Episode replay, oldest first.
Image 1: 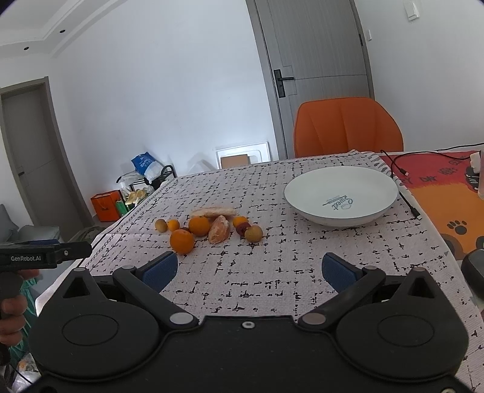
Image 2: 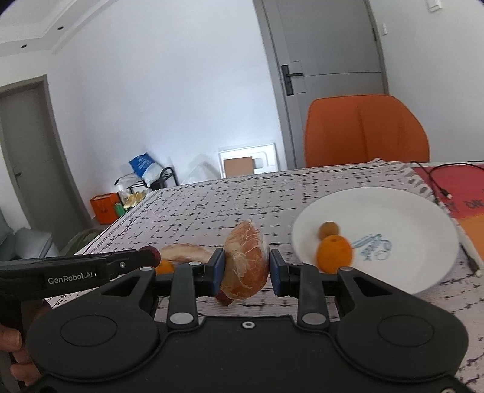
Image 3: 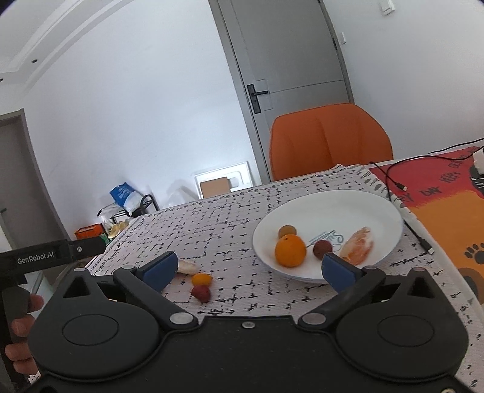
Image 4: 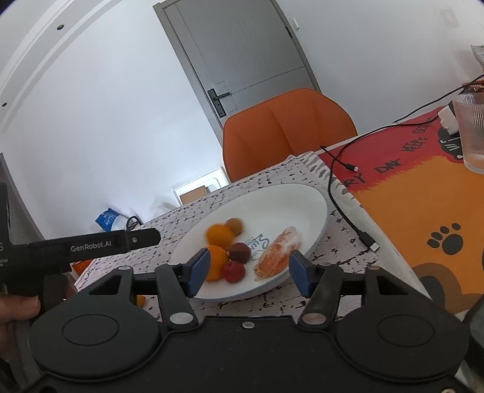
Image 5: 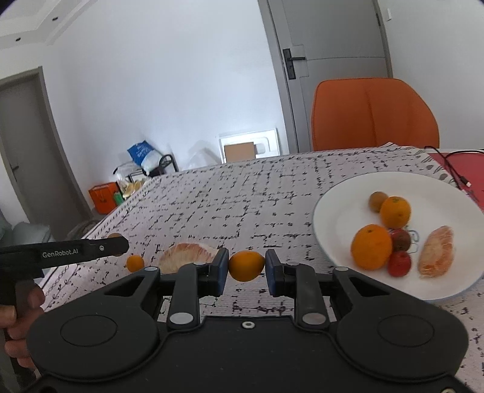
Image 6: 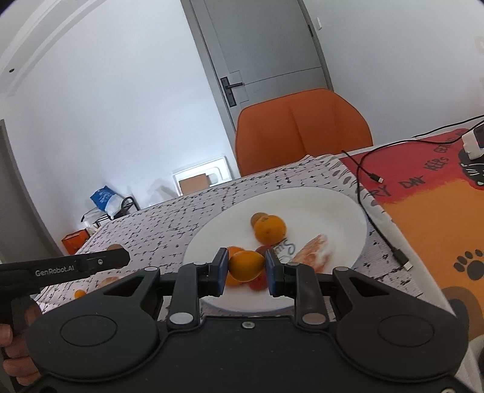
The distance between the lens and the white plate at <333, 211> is 255 mm.
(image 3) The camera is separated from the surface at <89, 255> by 175 mm.
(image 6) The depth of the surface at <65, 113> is 1516 mm.
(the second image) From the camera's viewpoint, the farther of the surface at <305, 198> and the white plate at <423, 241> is the surface at <305, 198>.
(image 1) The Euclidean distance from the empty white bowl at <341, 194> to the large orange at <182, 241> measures 298 mm.
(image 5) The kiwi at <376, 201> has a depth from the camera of 236 mm.
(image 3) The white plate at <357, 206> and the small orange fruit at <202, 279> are 253 mm apart.
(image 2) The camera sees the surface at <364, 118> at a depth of 686 mm.
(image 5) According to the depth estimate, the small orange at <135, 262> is 249 mm from the camera.
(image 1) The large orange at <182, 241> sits 343 mm from the camera.
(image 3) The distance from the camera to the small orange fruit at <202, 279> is 282 mm.
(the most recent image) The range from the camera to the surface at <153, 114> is 1583 mm.
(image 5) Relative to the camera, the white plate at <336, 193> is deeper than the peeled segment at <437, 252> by 107 mm.
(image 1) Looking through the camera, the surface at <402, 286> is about 64 mm away.
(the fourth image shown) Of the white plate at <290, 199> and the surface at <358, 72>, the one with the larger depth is the surface at <358, 72>.
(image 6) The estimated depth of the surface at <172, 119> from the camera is 1604 mm.
